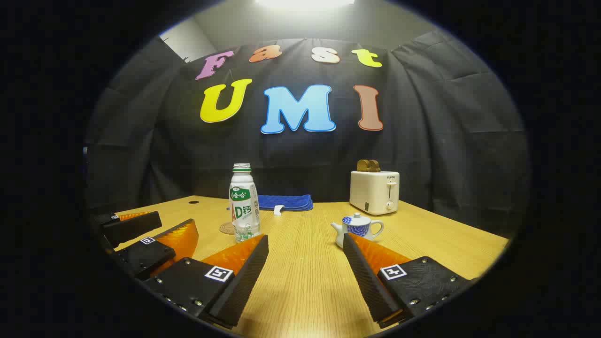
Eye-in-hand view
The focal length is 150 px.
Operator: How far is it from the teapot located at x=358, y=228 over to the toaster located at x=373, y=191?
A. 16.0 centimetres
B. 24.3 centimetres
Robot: B. 24.3 centimetres
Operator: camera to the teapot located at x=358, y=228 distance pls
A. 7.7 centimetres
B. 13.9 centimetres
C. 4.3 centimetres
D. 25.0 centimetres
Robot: D. 25.0 centimetres
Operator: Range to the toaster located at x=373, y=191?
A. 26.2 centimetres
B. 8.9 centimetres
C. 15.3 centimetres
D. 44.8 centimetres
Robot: D. 44.8 centimetres
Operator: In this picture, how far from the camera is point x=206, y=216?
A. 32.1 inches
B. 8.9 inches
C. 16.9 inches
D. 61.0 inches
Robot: C. 16.9 inches
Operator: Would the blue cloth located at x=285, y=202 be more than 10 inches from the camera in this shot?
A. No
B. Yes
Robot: B. Yes
